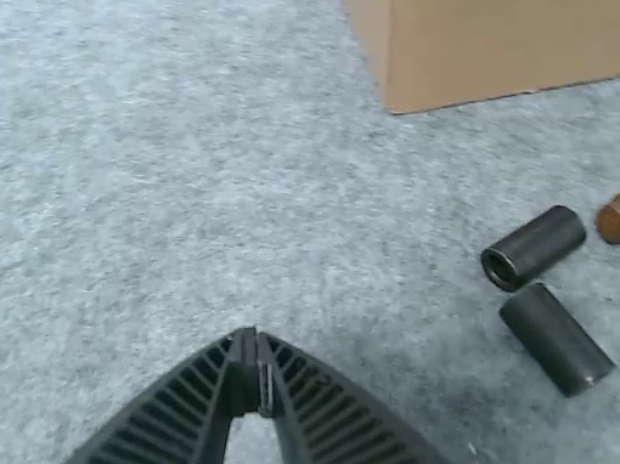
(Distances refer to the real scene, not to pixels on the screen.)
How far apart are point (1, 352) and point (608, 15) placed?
27.3 cm

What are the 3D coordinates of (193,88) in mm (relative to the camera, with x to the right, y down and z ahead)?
(-59, -73, 279)

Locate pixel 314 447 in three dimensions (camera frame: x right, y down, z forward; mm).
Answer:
(1, 36, 90)

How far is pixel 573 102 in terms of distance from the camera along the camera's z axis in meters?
0.255

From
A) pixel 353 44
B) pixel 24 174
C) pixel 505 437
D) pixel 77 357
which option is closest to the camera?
pixel 505 437

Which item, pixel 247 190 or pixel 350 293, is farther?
pixel 247 190

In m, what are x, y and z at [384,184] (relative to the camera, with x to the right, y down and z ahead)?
(0.032, -0.020, 0.235)

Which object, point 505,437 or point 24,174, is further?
point 24,174

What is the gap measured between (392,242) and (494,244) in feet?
0.127

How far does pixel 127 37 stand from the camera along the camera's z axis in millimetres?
307

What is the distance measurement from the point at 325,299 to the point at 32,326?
0.369ft

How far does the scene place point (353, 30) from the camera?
29.7cm

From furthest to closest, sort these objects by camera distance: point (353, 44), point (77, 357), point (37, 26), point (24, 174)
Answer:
point (37, 26)
point (353, 44)
point (24, 174)
point (77, 357)

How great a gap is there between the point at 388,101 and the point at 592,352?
0.136 m

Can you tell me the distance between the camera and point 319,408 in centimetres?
10.0

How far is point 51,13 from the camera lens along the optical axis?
1.069 ft

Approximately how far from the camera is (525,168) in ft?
0.772

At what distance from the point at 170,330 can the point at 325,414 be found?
11.8 cm

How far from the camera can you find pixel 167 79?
0.931 feet

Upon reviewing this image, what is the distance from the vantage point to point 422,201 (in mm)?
229

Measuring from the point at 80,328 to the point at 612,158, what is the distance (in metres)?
0.225

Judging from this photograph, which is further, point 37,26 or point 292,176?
point 37,26

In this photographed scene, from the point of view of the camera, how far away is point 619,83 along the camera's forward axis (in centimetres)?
26.0
